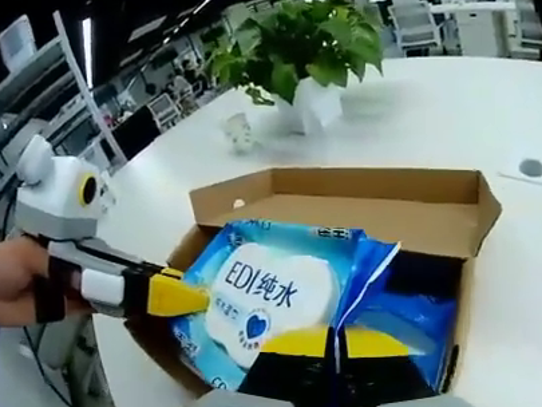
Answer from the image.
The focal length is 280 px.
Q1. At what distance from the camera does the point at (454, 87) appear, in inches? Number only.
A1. 20.7

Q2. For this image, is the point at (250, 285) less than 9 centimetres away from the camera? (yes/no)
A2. No

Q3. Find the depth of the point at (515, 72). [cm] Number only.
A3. 46.7

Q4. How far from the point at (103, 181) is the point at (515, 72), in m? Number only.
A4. 1.338

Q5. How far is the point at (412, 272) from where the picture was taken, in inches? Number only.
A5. 7.3

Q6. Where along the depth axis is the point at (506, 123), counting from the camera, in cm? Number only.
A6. 34.7

